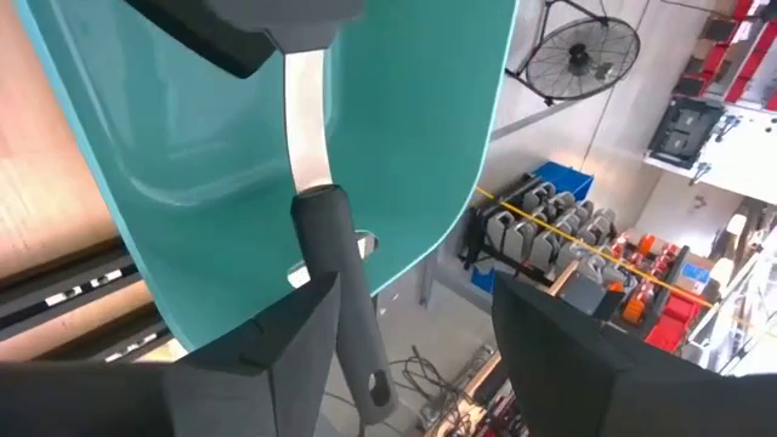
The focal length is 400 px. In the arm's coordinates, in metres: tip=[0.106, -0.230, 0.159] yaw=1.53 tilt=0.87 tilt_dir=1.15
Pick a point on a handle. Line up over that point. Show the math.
Handle: pixel (322, 219)
Spot straight below the gripper: (158, 119)
Error right in the picture ≈ 0.019 m
Error up in the picture ≈ -0.020 m
Picture right, in the arm's axes = (cos(yaw), sin(yaw)) = (cos(1.53), sin(1.53)) = (0.041, 0.999)
Picture up, in the arm's axes = (-sin(yaw), cos(yaw)) = (-0.999, 0.041)
Move = error right × picture right + error up × picture up = 0.019 × (0.041, 0.999) + (-0.020) × (-0.999, 0.041) = (0.021, 0.018) m
New position = tip + move = (0.106, -0.230) + (0.021, 0.018) = (0.127, -0.212) m
Distance to move = √(0.021² + 0.018²) = 0.028 m
Lined up already (within 0.02 m)? 0.028 ≥ 0.02, so no
